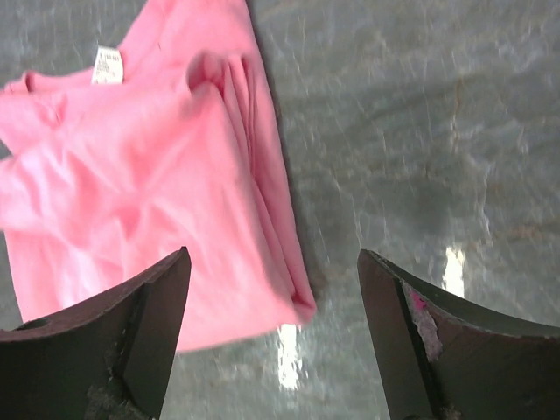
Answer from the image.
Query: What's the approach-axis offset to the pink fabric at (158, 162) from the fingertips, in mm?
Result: Approx. 80 mm
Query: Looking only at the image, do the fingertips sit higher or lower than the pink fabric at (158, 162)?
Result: Lower
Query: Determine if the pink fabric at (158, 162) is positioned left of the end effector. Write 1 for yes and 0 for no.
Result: 1
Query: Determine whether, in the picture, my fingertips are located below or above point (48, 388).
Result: Above
